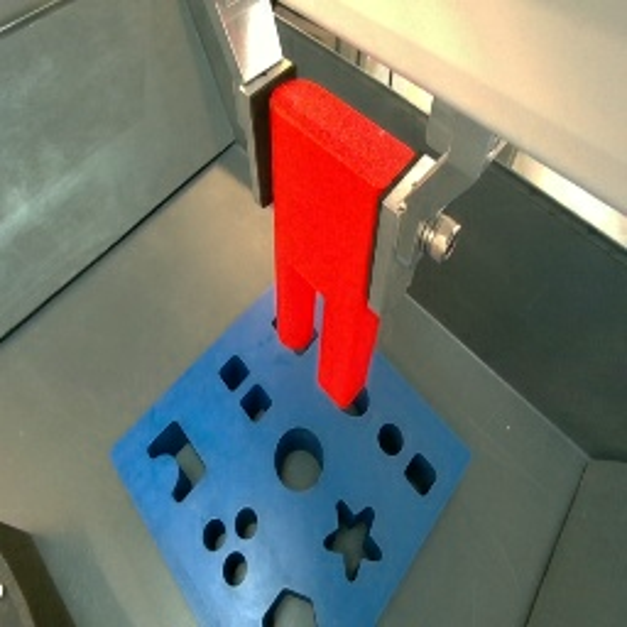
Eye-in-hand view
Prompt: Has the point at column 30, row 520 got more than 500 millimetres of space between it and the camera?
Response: no

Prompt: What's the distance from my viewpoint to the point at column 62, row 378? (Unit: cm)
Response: 41.5

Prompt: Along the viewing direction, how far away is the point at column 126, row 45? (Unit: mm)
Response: 483

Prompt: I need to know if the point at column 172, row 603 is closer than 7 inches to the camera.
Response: no

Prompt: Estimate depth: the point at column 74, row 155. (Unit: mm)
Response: 462

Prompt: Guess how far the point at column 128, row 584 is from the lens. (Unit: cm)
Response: 33.2

